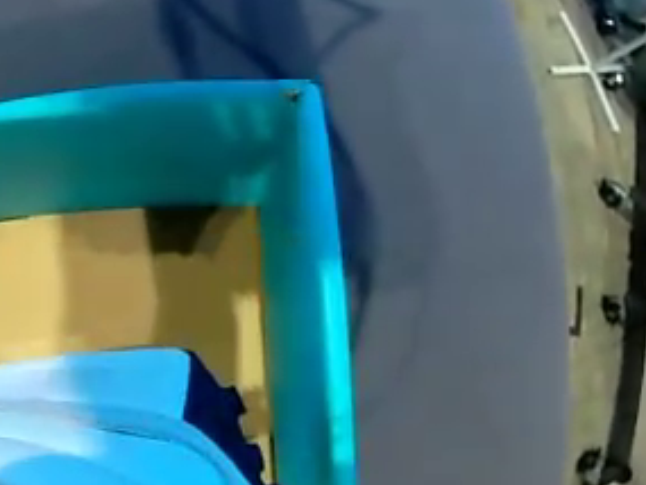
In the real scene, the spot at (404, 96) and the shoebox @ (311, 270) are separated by 218 mm, point to point.
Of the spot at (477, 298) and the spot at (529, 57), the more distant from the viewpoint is the spot at (529, 57).
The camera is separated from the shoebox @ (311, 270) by 168 mm.
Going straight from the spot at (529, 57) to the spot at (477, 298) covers 1379 mm.
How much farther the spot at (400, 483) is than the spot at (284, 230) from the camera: 82 mm.
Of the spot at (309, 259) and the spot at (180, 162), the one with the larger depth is the spot at (180, 162).
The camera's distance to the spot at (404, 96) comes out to 339 mm.
